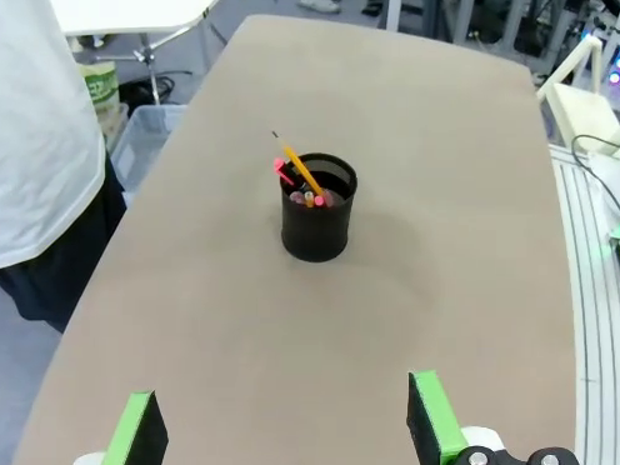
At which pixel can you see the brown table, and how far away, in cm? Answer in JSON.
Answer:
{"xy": [439, 183], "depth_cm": 62.2}

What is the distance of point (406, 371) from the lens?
0.461 metres

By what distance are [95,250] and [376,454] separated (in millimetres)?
649

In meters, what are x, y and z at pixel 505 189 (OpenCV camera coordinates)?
(0.286, -0.066, 0.622)

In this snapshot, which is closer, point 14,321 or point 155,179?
point 155,179

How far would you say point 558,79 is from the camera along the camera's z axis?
120.6 centimetres

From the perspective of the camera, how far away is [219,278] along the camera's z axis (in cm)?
52.1

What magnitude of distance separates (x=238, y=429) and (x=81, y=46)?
2880 mm

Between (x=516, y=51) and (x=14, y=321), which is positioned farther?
(x=516, y=51)

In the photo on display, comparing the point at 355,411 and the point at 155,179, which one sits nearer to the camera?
the point at 355,411

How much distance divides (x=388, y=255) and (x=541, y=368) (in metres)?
0.232

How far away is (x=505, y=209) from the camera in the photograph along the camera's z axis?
1.971 feet

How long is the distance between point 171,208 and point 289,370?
26.8cm

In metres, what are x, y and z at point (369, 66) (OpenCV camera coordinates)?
(0.110, -0.301, 0.785)

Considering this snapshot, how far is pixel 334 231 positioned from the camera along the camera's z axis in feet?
1.635

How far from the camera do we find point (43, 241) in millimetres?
648

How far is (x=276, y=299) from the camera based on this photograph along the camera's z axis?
1.664ft

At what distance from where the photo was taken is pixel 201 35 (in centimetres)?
114.8
